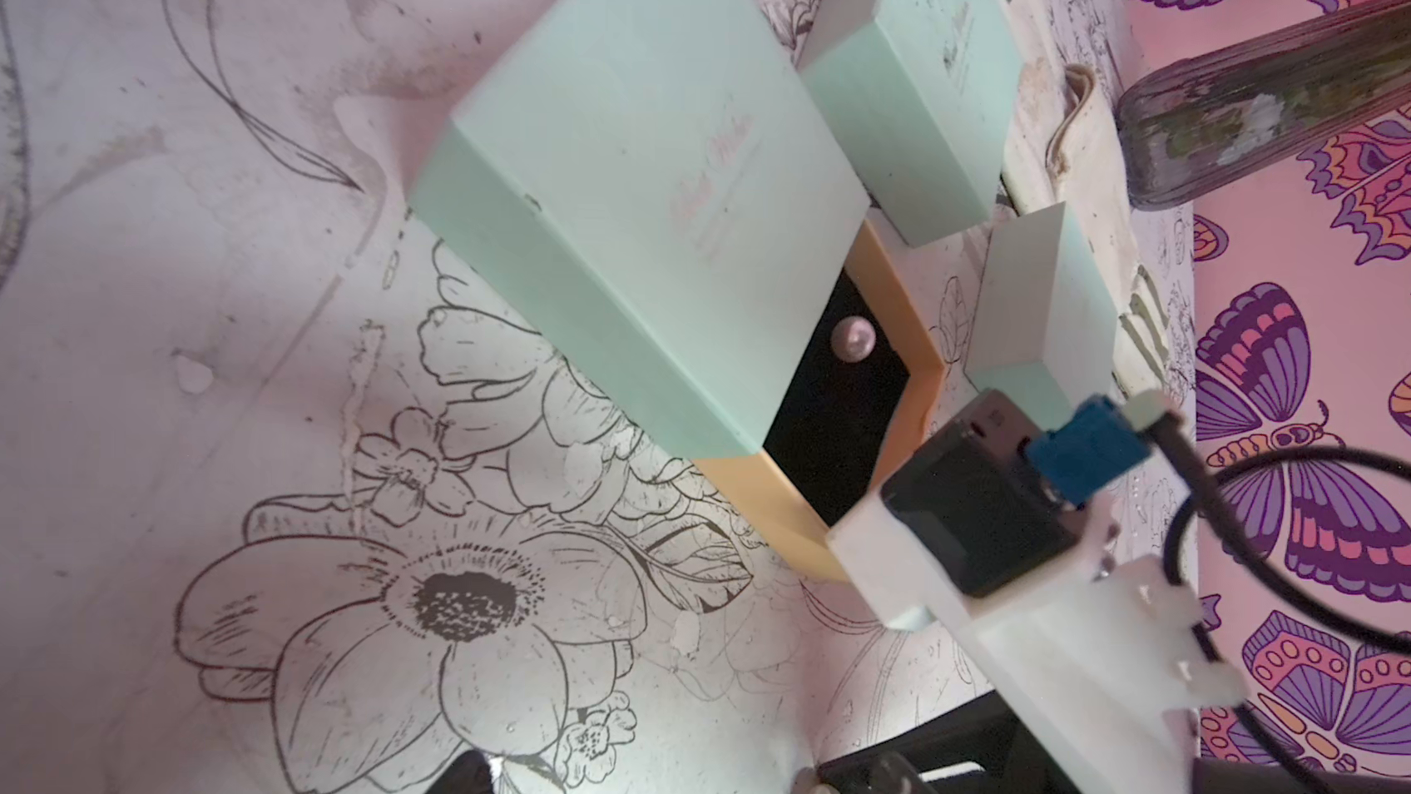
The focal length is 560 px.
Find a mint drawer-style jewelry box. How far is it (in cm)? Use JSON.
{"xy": [913, 59], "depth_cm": 19.6}
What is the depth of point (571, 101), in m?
0.112
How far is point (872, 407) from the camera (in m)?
0.200
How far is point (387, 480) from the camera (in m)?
0.122
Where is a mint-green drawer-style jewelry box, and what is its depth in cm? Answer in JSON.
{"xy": [636, 181], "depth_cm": 12.1}
